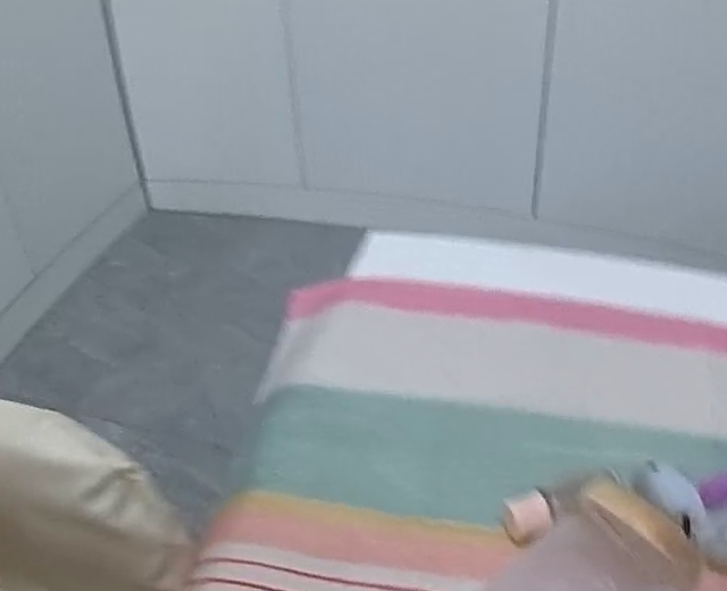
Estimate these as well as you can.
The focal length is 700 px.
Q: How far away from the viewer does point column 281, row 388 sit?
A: About 43.7 cm
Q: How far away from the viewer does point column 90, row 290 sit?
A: About 138.9 cm
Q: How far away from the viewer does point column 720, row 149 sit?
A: About 104.0 cm
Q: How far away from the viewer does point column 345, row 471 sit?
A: About 37.2 cm
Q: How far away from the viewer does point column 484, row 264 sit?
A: About 51.8 cm
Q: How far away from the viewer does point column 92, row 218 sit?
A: About 145.4 cm
